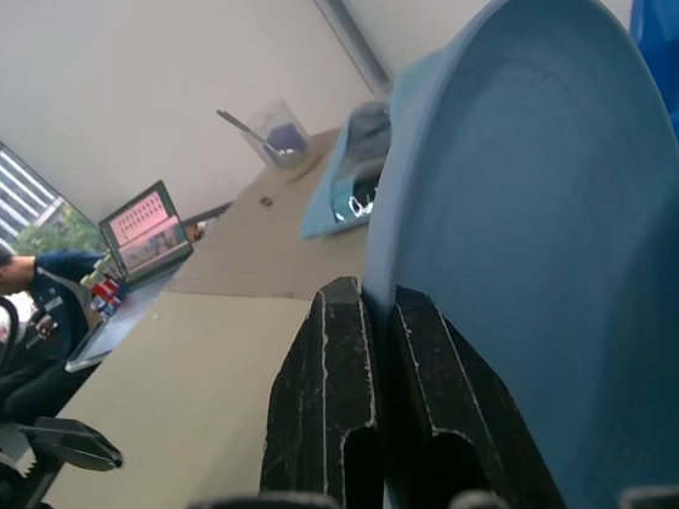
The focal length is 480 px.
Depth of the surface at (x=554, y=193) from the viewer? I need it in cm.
In this image, the depth of the surface at (x=554, y=193) is roughly 15.4 centimetres.
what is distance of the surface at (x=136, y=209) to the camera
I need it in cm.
The distance from the camera to the surface at (x=136, y=209) is 116.0 centimetres.
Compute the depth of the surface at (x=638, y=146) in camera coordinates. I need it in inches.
The surface at (x=638, y=146) is at a depth of 6.9 inches.
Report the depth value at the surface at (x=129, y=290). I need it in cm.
Along the camera's viewing axis, the surface at (x=129, y=290) is 123.2 centimetres out.
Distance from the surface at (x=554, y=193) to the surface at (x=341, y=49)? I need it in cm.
A string stretched from the surface at (x=341, y=49) to the surface at (x=554, y=193) would measure 85.0 centimetres.
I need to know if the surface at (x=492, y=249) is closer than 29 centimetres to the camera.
yes
